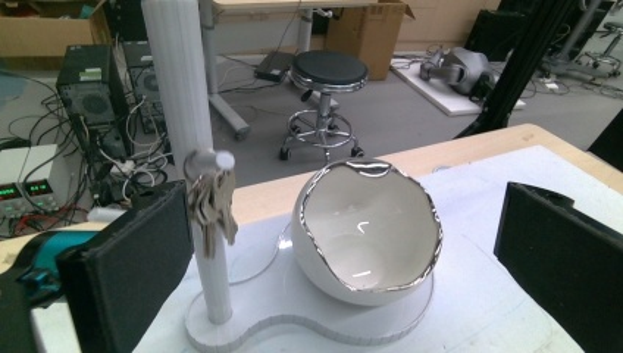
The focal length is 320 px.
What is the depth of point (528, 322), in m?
0.321
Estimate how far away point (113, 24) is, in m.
2.224
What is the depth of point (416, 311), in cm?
30.3
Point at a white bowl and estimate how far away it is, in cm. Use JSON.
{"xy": [366, 227], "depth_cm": 34.7}
